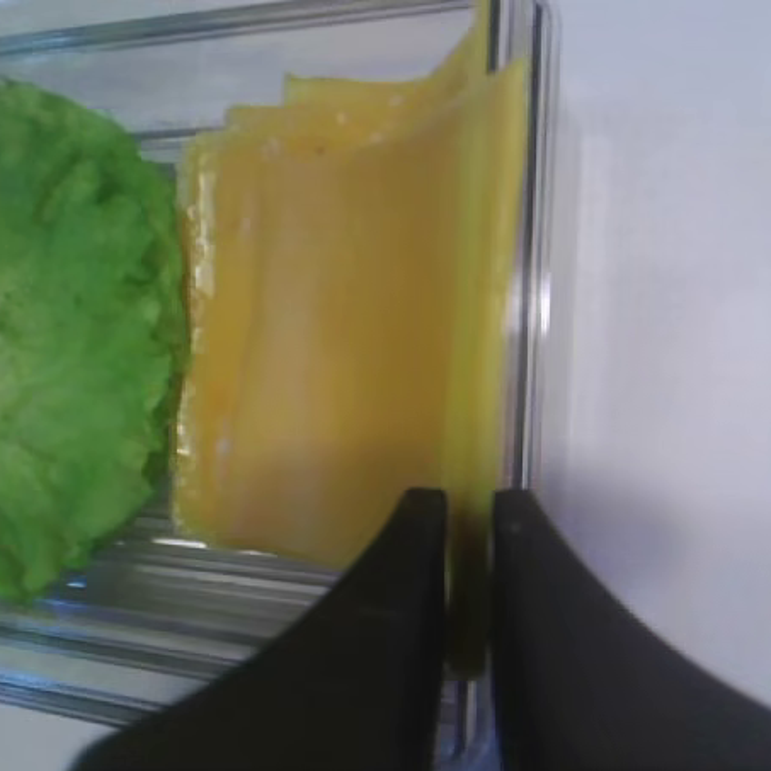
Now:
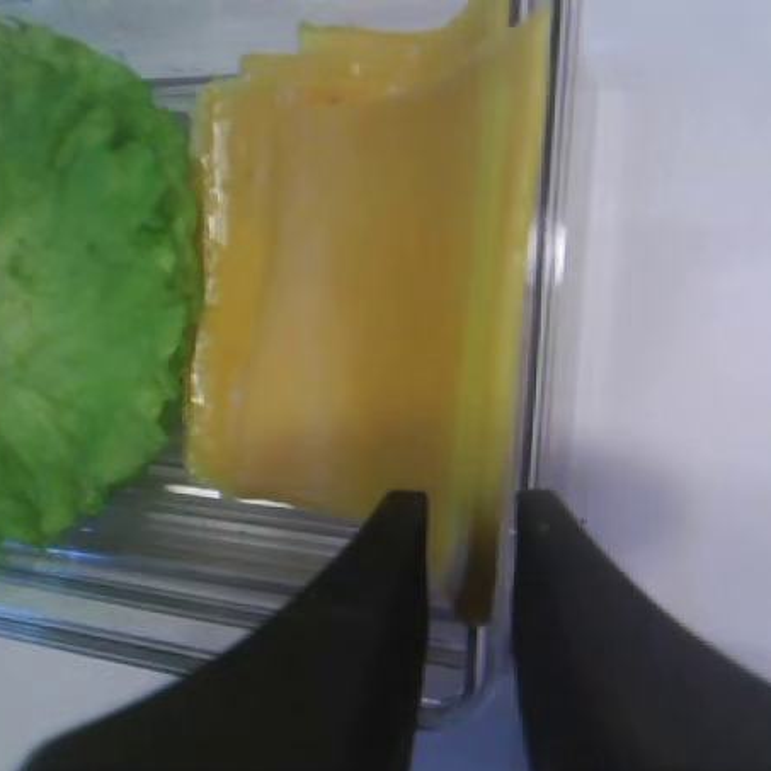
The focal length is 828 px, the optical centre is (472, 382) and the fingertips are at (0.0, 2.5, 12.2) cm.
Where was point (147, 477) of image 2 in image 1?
[132, 530]
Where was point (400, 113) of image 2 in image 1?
[383, 160]
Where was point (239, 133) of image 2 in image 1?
[224, 184]
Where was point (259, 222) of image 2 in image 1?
[245, 271]
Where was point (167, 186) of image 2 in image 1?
[153, 237]
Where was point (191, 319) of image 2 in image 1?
[177, 368]
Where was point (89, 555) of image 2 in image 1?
[73, 607]
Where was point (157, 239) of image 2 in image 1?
[143, 289]
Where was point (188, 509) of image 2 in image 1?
[173, 561]
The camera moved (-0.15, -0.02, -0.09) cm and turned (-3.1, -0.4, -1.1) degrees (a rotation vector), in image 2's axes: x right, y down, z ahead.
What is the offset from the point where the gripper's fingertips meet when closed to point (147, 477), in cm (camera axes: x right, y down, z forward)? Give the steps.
In image 1: (132, 530)
Lens distortion: small
With the camera's turn undone = (132, 530) rotated by (3.1, 0.4, 1.1) degrees = (139, 477)
Parallax in x = 139 - 147 = -8 px, too small to triangulate
Depth by eye ≈ 21.2 cm
Right of the camera = (x - centre x) * depth / focal length = (147 - 472) * 21.2 / 828 = -8.3 cm
Down from the camera = (y - centre y) * depth / focal length = (477 - 382) * 21.2 / 828 = 2.4 cm
From the fingertips = (right, down, depth) - fingertips = (-8.3, 2.4, 21.2) - (0.0, 2.5, 12.2) = (-8.3, -0.1, 9.0) cm
If I closed now, would that point be between the fingertips? no
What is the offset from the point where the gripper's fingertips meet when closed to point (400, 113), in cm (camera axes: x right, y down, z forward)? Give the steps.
In image 1: (383, 160)
Lens distortion: small
With the camera's turn undone = (383, 160) rotated by (3.1, 0.4, 1.1) degrees = (392, 110)
Parallax in x = 392 - 400 = -8 px, too small to triangulate
Depth by eye ≈ 16.5 cm
Right of the camera = (x - centre x) * depth / focal length = (400 - 472) * 16.5 / 828 = -1.4 cm
Down from the camera = (y - centre y) * depth / focal length = (113 - 382) * 16.5 / 828 = -5.4 cm
From the fingertips = (right, down, depth) - fingertips = (-1.4, -5.4, 16.5) - (0.0, 2.5, 12.2) = (-1.4, -7.9, 4.3) cm
If I closed now, would that point be between the fingertips? no
